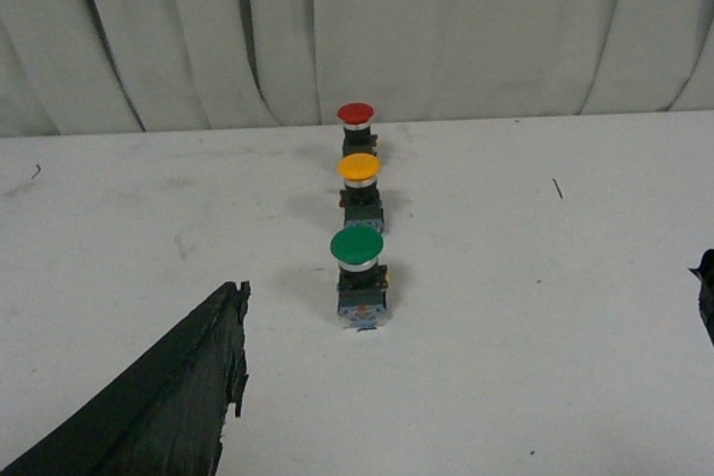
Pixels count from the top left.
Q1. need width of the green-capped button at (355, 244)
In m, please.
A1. approx. 0.037 m

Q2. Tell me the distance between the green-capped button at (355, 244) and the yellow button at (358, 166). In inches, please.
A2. approx. 3.8 in

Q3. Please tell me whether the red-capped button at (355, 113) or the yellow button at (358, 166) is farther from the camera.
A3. the red-capped button

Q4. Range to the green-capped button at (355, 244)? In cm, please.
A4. approx. 41.0 cm

